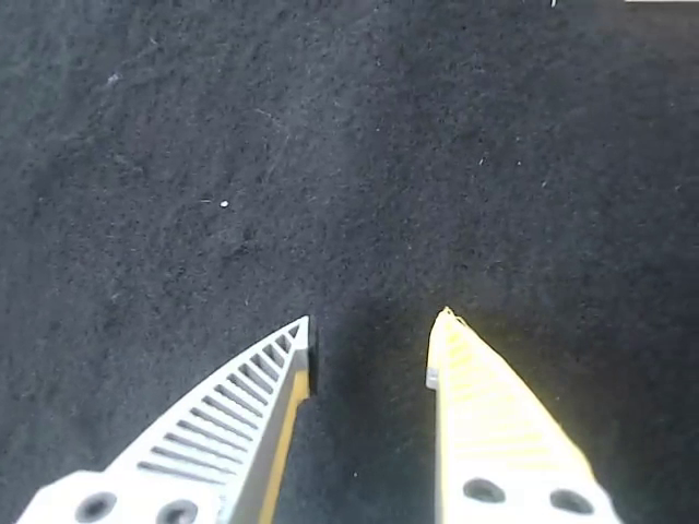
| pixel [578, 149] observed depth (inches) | 5 |
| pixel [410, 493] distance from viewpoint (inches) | 5 |
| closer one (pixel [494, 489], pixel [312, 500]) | pixel [494, 489] |
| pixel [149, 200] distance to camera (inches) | 6 |
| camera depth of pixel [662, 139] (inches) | 5 |
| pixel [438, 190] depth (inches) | 6 |
